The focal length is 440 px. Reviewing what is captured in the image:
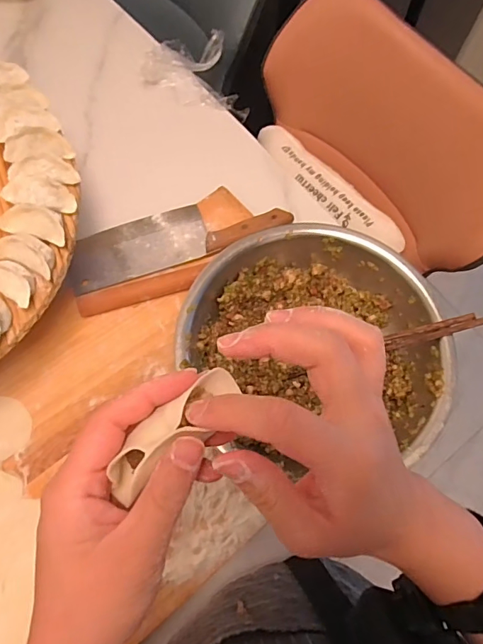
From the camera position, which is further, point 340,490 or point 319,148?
point 319,148

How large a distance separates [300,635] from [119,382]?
12.62 inches

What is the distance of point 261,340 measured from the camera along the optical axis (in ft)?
0.627

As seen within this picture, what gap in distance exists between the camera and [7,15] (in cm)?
76.2

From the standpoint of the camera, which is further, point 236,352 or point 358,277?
point 358,277

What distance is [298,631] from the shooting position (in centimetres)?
34.1

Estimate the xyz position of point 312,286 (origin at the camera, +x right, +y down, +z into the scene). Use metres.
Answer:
(0.089, -0.045, 0.549)

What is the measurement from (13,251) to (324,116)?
1.788 feet

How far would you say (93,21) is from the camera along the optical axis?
762 millimetres

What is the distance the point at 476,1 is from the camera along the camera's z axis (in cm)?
128.9

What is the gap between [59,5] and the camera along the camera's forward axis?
2.551ft

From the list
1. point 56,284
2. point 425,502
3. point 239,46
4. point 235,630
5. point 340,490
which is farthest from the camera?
point 239,46

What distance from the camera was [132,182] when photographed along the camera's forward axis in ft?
2.162

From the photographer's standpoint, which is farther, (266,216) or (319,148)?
(319,148)

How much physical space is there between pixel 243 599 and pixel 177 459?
0.880 ft

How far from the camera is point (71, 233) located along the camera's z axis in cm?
46.5

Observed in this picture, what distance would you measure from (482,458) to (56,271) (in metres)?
1.266

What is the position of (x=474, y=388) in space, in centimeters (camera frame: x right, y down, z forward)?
(68.6, 19.7, 129.6)

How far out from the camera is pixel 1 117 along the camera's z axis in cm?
48.0

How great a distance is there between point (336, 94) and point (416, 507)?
66.1cm

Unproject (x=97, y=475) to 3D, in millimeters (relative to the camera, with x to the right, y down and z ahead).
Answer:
(-64, 68, 195)

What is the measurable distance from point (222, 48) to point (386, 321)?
54.6 centimetres

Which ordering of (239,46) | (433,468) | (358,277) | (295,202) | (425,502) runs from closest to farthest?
(425,502) < (358,277) < (295,202) < (239,46) < (433,468)
